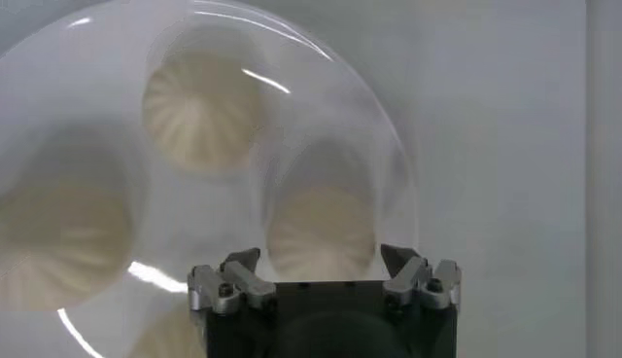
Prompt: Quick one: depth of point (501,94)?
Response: About 0.288 meters

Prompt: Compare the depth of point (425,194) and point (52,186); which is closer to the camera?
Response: Point (52,186)

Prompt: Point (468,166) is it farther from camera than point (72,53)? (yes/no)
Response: Yes

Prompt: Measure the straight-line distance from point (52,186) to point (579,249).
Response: About 0.435 meters

